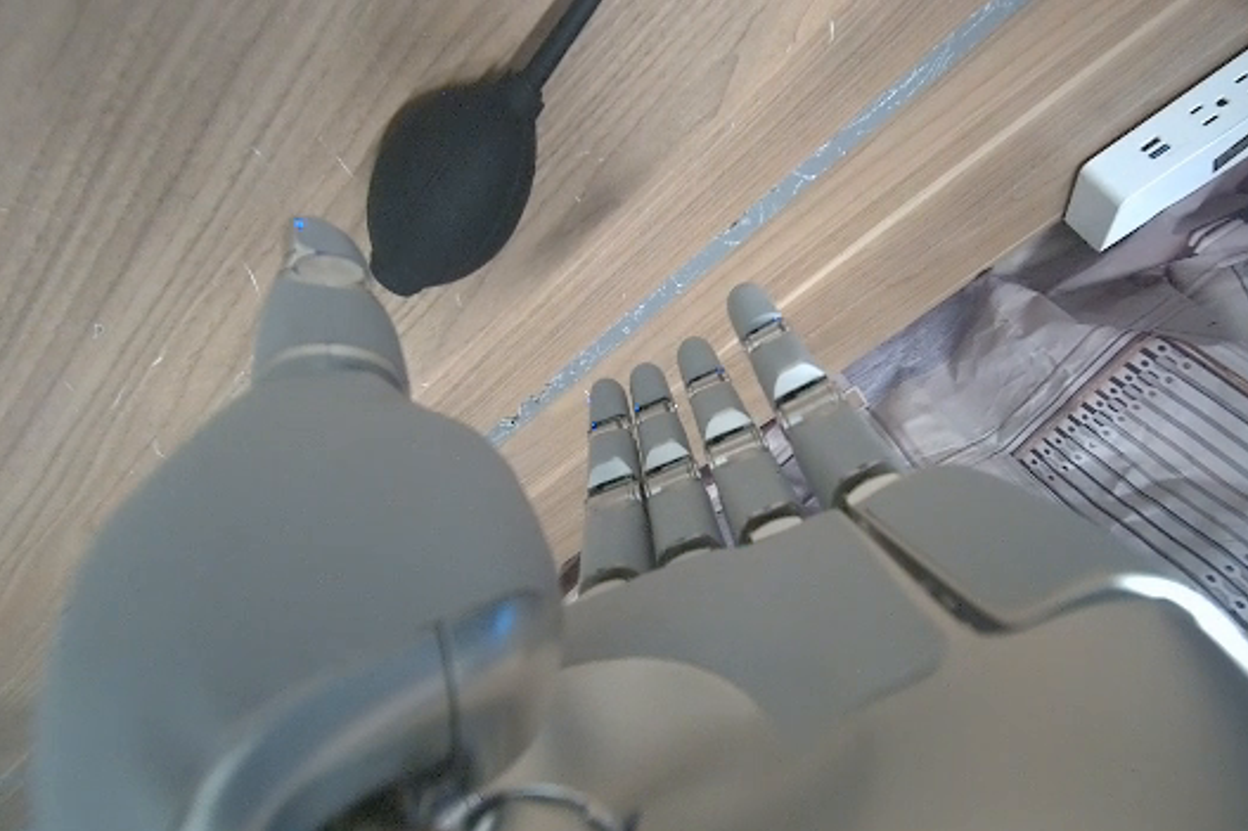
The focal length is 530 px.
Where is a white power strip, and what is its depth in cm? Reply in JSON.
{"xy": [1227, 117], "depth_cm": 38.4}
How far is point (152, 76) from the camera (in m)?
0.171
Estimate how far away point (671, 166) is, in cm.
27.3
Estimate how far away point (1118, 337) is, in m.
0.409
